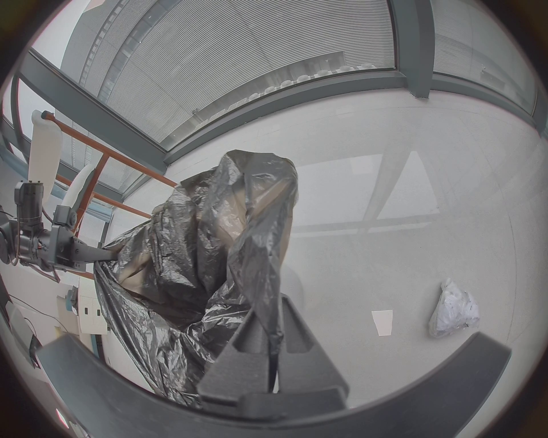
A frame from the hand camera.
Input: The point at (329, 226) closer than 20 cm to the lens? Format: JSON
Output: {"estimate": false}
Input: Estimate the distance from the camera to the point at (328, 209). [cm] Format: JSON
Output: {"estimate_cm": 33.1}
Input: I'm wondering how far the point at (296, 85) is from the point at (164, 147). [cm] Format: JSON
Output: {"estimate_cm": 93.8}
